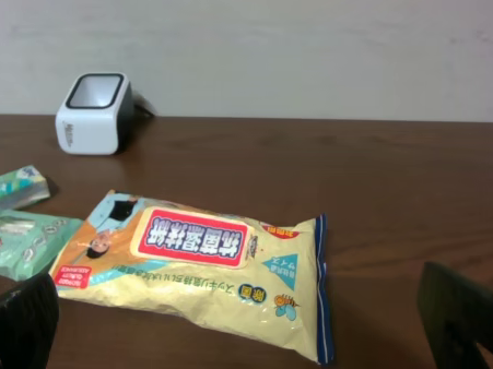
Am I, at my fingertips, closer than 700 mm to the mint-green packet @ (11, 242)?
Yes.
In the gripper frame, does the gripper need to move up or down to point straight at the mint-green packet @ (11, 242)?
Down.
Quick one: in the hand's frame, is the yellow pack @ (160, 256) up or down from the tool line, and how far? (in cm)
10.0 cm down.
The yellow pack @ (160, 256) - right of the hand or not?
No.
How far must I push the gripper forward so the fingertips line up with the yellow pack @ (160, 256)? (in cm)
14.7 cm.
